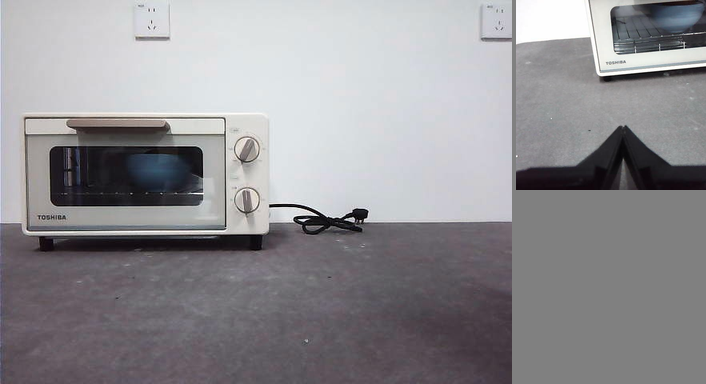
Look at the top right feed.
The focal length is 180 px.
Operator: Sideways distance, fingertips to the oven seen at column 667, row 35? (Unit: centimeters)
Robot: Around 8.6 cm to the right.
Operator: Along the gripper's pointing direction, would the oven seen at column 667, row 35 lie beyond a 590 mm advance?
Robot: No
